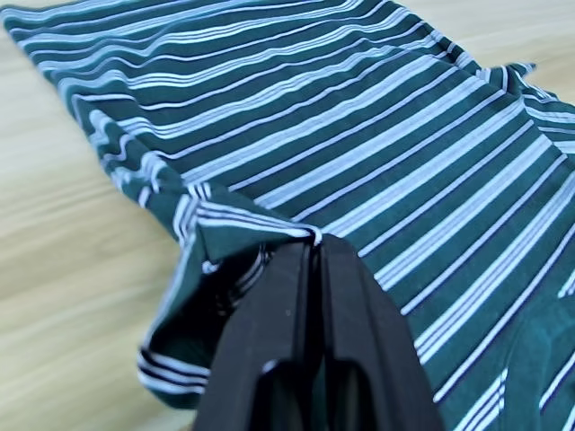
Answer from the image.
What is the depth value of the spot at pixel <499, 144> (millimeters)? I'd estimate 219 mm.
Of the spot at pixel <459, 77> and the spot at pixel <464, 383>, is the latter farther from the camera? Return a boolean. false
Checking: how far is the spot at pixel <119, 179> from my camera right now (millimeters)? The depth is 146 mm.
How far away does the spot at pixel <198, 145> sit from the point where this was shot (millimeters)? Somewhere near 169 mm.
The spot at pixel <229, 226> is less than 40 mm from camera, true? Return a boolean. false
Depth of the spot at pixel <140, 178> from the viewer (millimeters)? Looks like 145 mm.
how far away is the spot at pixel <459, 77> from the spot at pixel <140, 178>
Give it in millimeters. The distance is about 275 mm.
